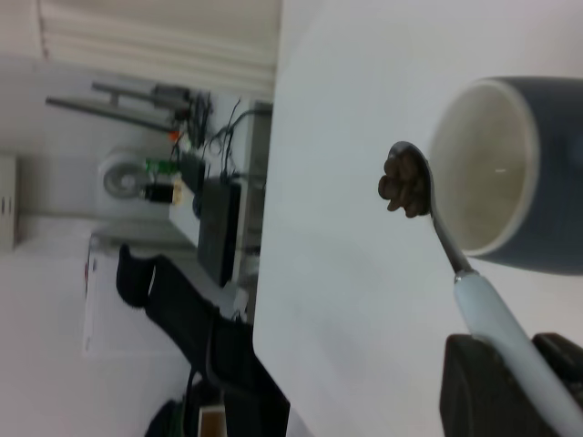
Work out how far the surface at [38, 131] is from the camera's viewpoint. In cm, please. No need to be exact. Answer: 257
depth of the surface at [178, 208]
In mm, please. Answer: 2379
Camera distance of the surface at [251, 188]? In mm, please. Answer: 1301
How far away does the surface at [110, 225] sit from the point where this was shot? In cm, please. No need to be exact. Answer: 277
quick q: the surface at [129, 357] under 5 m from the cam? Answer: Yes
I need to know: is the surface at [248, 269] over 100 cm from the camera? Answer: Yes
